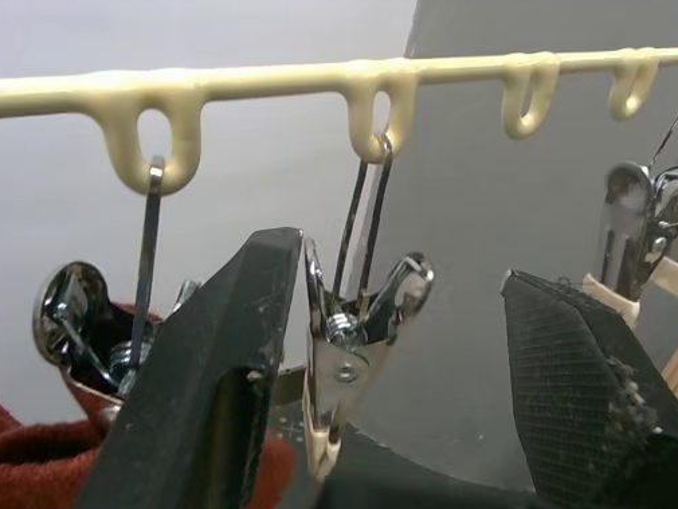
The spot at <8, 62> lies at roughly 21in from the camera.
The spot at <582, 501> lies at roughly 3in from the camera.
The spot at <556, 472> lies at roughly 3in from the camera.
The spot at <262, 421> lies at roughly 3in from the camera.
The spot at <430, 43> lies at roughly 32in from the camera.
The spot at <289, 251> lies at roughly 4in from the camera.
